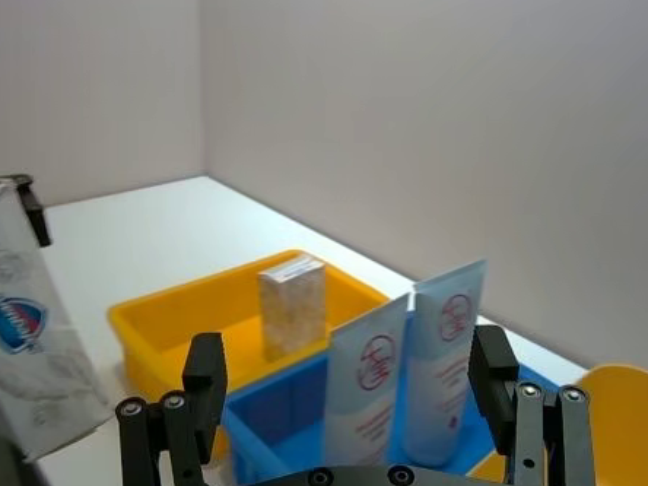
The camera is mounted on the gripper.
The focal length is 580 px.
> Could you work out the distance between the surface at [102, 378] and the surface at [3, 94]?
Approximately 55 centimetres
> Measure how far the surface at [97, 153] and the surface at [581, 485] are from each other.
Approximately 102 centimetres
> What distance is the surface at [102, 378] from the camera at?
Approximately 58 centimetres
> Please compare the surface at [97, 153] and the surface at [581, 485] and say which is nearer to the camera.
The surface at [581, 485]
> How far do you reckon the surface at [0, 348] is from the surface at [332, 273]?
Approximately 46 centimetres
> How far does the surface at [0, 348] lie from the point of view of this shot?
Approximately 21 centimetres
